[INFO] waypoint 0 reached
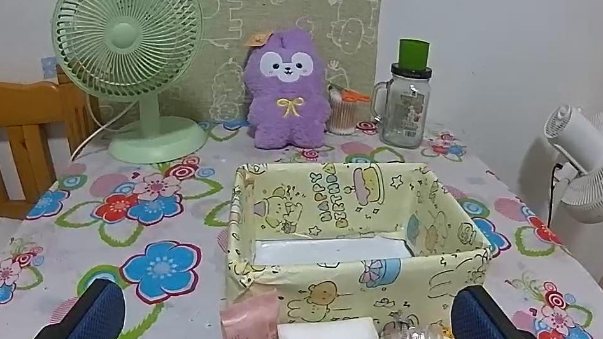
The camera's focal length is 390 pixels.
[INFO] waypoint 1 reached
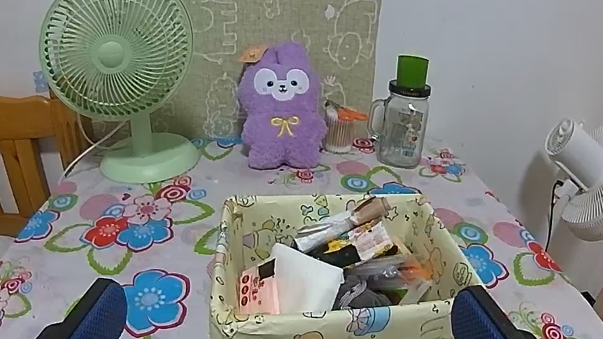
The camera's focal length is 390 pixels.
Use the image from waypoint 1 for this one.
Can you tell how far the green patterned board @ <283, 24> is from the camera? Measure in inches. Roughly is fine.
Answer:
27 in
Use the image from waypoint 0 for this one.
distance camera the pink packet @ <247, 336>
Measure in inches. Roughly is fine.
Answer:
9 in
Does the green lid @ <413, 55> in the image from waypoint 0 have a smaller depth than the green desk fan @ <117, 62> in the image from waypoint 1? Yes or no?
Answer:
no
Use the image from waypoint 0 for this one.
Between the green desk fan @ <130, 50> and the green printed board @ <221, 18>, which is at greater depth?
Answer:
the green printed board
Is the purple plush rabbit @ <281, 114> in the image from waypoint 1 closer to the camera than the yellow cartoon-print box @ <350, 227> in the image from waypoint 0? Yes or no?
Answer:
no
